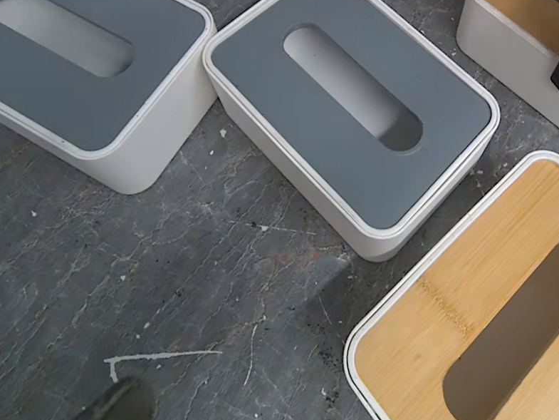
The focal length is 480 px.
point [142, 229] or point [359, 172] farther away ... point [142, 229]
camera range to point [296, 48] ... 33.0cm
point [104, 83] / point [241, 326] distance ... 16.8cm
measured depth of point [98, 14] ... 34.8cm
